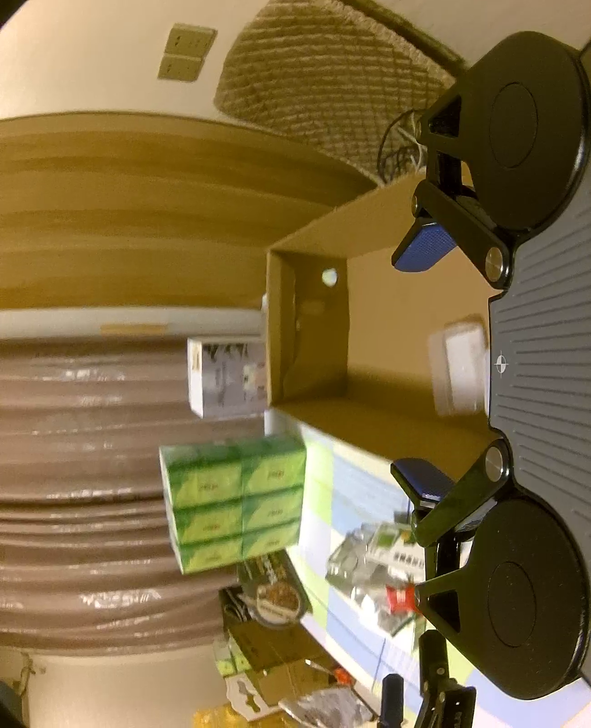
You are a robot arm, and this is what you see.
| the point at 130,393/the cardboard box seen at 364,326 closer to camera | the cardboard box seen at 364,326 |
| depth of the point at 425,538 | 8.2 cm |
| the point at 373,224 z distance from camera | 32.4 cm |
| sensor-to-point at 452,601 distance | 6.9 cm |
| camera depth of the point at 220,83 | 51.3 cm |
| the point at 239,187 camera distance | 73.6 cm |
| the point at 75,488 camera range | 117.4 cm |
